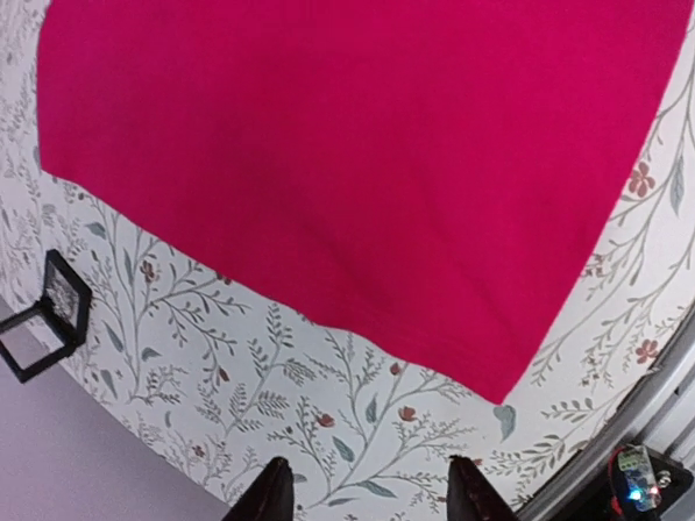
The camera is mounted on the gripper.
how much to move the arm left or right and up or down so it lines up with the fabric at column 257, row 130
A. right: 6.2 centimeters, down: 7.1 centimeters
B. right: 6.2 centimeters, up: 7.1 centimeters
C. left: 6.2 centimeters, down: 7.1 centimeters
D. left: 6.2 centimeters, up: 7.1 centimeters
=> D. left: 6.2 centimeters, up: 7.1 centimeters
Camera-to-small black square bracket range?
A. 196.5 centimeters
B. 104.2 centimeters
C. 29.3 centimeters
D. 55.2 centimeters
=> C. 29.3 centimeters
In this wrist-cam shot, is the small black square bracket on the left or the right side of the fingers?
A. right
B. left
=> B. left
